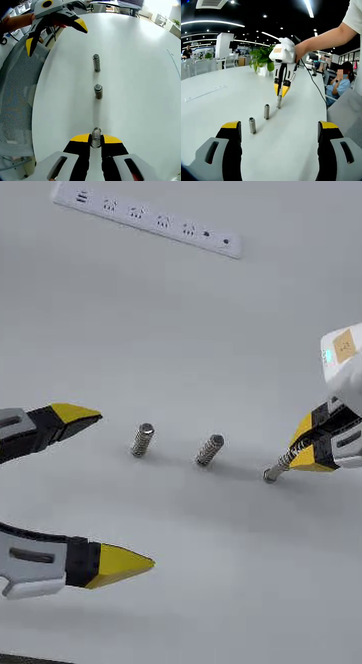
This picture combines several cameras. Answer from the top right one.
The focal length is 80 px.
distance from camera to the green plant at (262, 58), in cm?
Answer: 64.8 cm
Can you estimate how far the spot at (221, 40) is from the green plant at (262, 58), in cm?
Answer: 512.2 cm
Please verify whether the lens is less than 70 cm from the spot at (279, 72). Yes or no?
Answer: Yes
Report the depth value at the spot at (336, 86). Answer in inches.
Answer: 32.3 in
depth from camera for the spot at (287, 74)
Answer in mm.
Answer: 271 mm
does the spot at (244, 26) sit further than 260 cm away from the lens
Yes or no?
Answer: Yes
